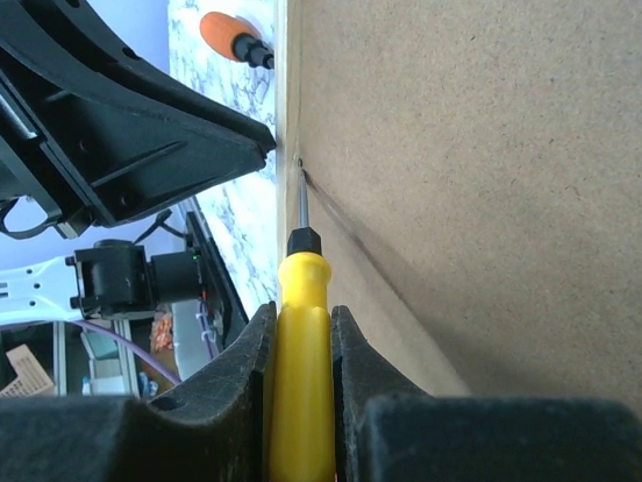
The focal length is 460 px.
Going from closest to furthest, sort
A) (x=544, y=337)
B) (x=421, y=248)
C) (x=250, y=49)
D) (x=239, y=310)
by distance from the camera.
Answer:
(x=544, y=337) → (x=421, y=248) → (x=250, y=49) → (x=239, y=310)

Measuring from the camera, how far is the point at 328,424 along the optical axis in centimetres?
10.4

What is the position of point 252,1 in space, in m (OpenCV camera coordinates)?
(-0.047, -0.164, 0.315)

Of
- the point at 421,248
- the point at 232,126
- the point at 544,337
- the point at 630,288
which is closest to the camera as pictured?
the point at 630,288

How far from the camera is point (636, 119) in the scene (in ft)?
0.240

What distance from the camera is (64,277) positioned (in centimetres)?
48.6

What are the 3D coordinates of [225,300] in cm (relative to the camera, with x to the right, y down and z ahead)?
(-10.5, 6.6, 50.1)

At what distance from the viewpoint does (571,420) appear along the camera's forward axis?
3.3cm

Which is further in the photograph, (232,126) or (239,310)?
(239,310)

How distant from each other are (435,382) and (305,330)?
0.048m

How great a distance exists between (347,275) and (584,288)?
112mm

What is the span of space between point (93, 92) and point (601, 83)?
0.184 meters

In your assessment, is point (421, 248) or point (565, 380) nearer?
point (565, 380)

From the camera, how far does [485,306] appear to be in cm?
11.6

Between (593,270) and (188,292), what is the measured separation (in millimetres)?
523

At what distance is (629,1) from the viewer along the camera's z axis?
0.233 ft

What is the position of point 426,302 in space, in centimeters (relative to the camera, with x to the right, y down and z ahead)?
(3.3, 1.9, 14.1)

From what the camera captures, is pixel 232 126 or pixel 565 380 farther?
pixel 232 126

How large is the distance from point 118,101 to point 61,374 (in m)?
2.867

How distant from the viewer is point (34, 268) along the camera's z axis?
477mm

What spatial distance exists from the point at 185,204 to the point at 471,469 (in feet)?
2.126

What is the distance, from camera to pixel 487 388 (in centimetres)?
12.1

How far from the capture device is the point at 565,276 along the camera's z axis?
9.2 cm
